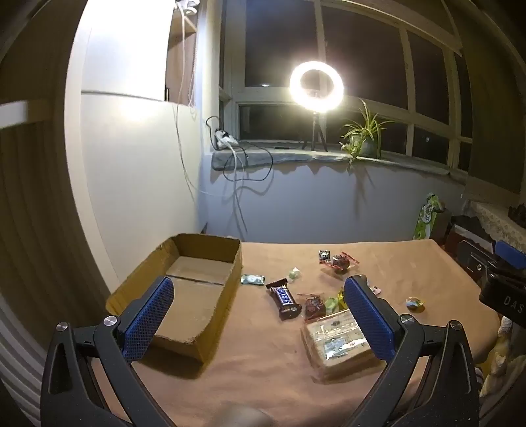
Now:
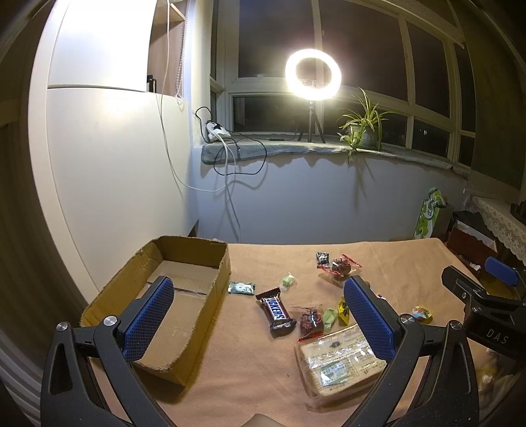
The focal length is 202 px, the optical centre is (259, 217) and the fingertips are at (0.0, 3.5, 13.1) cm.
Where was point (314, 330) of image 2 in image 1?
[317, 312]
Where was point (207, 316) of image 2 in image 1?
[224, 303]
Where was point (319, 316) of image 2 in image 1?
[321, 301]
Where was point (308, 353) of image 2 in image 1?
[313, 330]
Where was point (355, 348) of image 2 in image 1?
[353, 326]
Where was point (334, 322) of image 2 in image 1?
[335, 307]
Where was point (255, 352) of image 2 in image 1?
[266, 333]
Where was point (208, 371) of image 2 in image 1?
[224, 350]
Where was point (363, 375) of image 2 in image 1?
[361, 348]
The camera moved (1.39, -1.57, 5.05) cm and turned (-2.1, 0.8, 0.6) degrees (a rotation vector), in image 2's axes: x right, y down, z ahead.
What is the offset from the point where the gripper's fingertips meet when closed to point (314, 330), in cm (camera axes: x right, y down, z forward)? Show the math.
In image 1: (317, 312)
Lens distortion: too large to triangulate
Depth by eye ≈ 23.0 cm
Right of the camera ≈ 7.2 cm
Down from the camera ≈ 14.9 cm
From the fingertips = (right, down, depth) - fingertips = (7.2, 14.9, 23.0) - (0.0, 3.5, 13.1) = (7.2, 11.4, 9.9) cm
Between the fingers? no
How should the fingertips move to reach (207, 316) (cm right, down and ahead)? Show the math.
In image 1: (224, 303)
Lens distortion: too large to triangulate
Depth by eye ≈ 24.7 cm
Right of the camera ≈ -7.1 cm
Down from the camera ≈ 13.5 cm
From the fingertips = (right, down, depth) - fingertips = (-7.1, 13.5, 24.7) - (0.0, 3.5, 13.1) = (-7.1, 10.0, 11.6) cm
Between the fingers? no
